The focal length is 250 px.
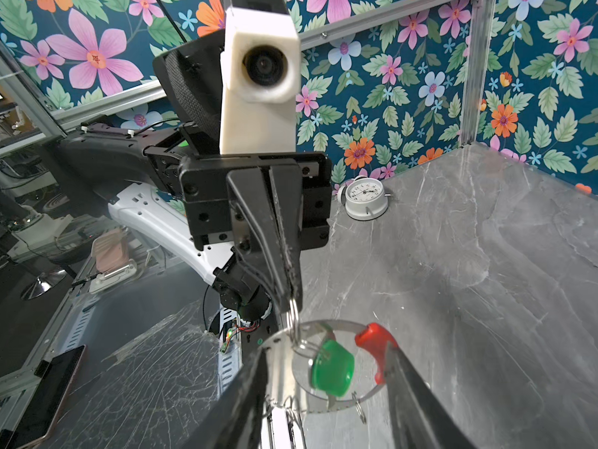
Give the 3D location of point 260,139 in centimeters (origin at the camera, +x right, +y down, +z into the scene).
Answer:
(-2.4, -5.4, 17.1)

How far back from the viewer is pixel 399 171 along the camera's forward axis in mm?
830

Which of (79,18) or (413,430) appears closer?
(413,430)

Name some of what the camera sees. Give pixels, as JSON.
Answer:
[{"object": "green tag", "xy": [331, 367]}, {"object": "small wire ring", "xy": [293, 316]}]

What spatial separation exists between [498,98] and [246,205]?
2.793 feet

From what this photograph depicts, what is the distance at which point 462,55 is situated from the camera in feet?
2.170

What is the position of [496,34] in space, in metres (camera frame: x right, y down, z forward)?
(0.519, -0.469, 0.595)

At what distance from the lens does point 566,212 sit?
0.474 meters

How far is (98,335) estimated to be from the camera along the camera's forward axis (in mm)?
636

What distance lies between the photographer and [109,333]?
630 millimetres

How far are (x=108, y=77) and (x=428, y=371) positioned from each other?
2.561 feet

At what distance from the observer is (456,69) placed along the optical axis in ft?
2.237

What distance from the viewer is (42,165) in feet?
1.199

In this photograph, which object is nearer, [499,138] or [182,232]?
[182,232]

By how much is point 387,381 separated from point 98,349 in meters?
0.725

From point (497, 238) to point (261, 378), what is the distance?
579mm

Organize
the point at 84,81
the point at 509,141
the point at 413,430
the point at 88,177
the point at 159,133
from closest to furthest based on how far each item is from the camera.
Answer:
the point at 413,430 → the point at 159,133 → the point at 88,177 → the point at 84,81 → the point at 509,141

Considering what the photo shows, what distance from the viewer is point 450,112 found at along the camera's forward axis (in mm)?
752
